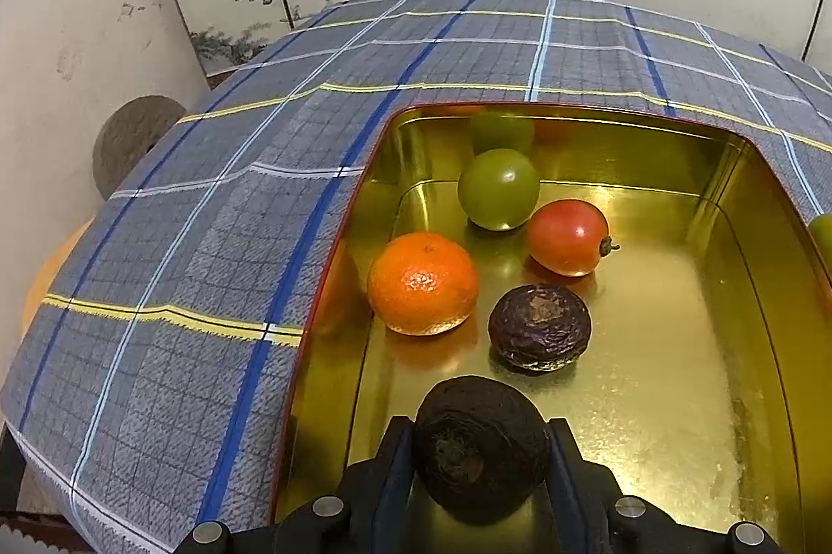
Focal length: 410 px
Can you estimate how wide the orange mandarin at pixel x=424, y=283 actually is? I need it in millimeters. A rough figure will do. Answer in JSON.
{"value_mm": 40}
What's the camera depth reading for the dark wrinkled fruit at pixel x=479, y=451? I need it in millimeters. A rough figure will do. Answer in JSON.
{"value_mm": 102}
distance from camera to the gold tin at pixel x=803, y=298? I need it in millimeters. A rough figure will do. Answer in JSON.
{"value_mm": 129}
